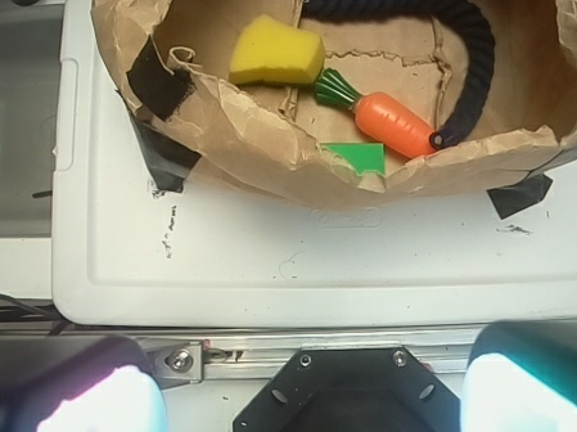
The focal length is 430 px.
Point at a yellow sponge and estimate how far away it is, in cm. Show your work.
Location: (279, 53)
Endpoints: (235, 49), (324, 49)
Apparent span = 324 − 235 = 89 px
Real span ≈ 5.7 cm
Depth = focal length × real span ÷ apparent span = 430 × 5.7 ÷ 89 = 27.5 cm
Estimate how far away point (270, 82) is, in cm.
28.3
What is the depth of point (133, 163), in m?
0.30
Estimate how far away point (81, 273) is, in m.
0.29
